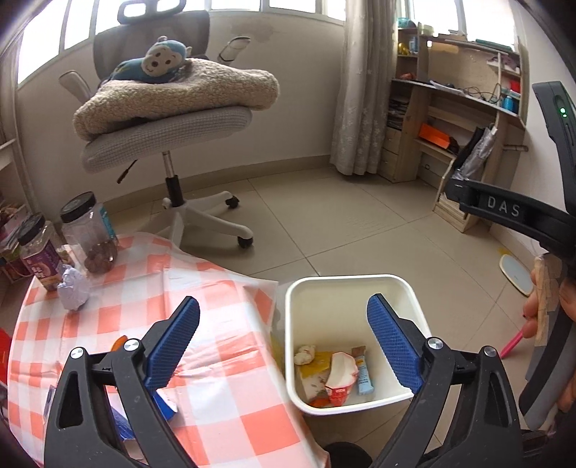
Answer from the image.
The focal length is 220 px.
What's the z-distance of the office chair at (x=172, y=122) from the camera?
About 405 millimeters.
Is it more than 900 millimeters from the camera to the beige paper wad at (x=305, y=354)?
No.
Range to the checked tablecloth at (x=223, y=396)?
About 219 millimeters.
